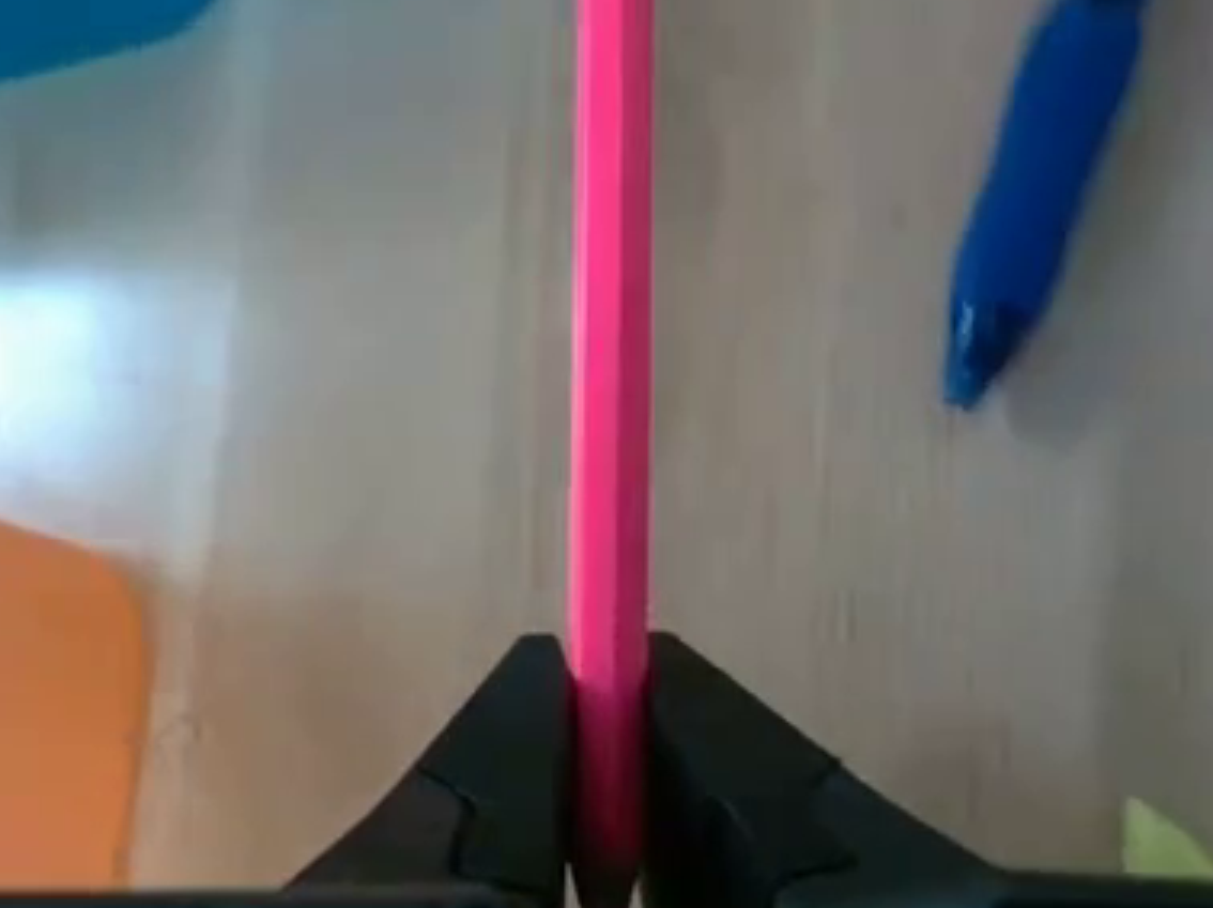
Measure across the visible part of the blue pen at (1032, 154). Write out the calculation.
Real span ≈ 1.1 cm
Edge pixels: (996, 141), (1092, 176)
Span in pixels = √((1092 − 996)² + (176 − 141)²) = 102 px
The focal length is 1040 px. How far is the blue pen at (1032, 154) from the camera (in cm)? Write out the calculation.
Depth = focal length × real span / span in pixels = 1040 × 1.1 / 102 = 11.2 cm
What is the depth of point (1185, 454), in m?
0.110
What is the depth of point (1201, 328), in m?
0.111
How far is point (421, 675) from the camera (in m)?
0.144
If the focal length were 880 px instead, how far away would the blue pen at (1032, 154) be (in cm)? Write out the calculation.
Depth = focal length × real span / span in pixels = 880 × 1.1 / 102 = 9.5 cm
